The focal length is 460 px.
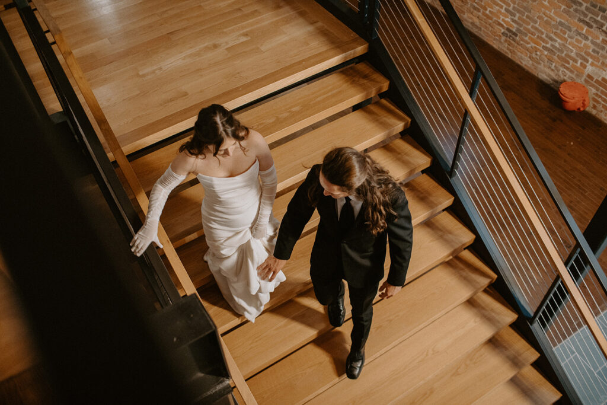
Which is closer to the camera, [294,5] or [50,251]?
[50,251]

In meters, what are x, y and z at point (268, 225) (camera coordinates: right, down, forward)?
(-0.19, 0.12, 2.49)

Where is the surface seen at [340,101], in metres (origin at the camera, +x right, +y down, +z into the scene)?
(0.25, -0.68, 3.10)

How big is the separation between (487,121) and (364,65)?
2.74m

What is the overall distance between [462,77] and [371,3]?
3.15 meters

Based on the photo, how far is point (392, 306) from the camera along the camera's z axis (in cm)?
304

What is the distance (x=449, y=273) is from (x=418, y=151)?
34.4 inches

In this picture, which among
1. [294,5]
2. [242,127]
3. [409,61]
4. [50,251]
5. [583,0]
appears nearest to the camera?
[50,251]

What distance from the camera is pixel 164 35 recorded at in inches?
136

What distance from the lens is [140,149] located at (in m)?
2.74

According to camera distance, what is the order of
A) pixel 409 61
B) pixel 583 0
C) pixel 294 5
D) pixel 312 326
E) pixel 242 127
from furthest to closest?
pixel 409 61 > pixel 583 0 > pixel 294 5 > pixel 312 326 > pixel 242 127

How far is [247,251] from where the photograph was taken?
2414 millimetres

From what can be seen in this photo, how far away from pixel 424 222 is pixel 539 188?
7.65ft

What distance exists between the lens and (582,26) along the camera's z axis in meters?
5.25

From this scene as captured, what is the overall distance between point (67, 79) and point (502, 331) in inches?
122

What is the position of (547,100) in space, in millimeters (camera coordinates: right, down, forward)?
(3028, -1266, 5734)

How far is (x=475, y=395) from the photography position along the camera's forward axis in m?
2.99

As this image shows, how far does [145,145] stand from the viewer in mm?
2756

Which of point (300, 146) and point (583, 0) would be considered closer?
point (300, 146)

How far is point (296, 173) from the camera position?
114 inches

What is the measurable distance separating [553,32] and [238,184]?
520 centimetres

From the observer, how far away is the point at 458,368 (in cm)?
311
